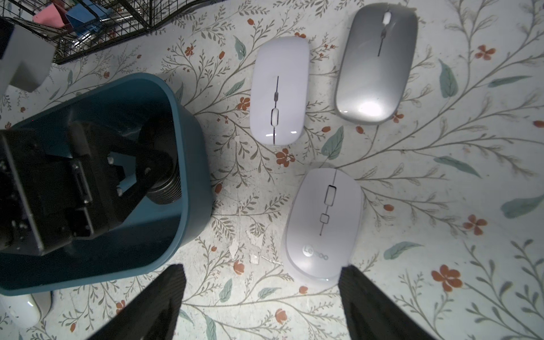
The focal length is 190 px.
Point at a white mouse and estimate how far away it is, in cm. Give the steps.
Position in the image: (282, 63)
Edge pixels: (275, 144), (283, 37)
Span in pixels = √((283 - 275)² + (144 - 37)²) = 107 px
Actual span ≈ 11.0 cm
Distance from the camera = focal length × actual span / span in pixels = 190 × 11.0 / 107 = 19.5 cm
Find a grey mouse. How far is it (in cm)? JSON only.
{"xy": [380, 47], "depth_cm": 17.0}
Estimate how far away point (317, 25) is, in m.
0.216
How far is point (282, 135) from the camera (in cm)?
19.0
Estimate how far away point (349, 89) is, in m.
0.177
